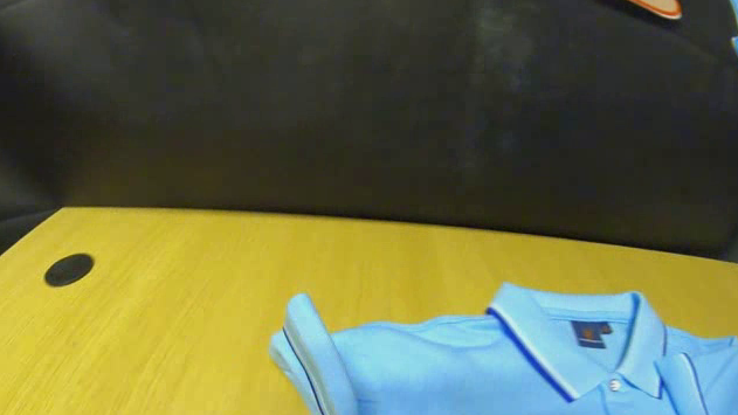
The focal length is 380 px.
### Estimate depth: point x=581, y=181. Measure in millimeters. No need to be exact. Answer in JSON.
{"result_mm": 347}

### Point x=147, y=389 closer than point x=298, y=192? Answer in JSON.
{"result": true}

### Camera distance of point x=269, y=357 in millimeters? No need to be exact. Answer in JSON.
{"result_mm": 192}

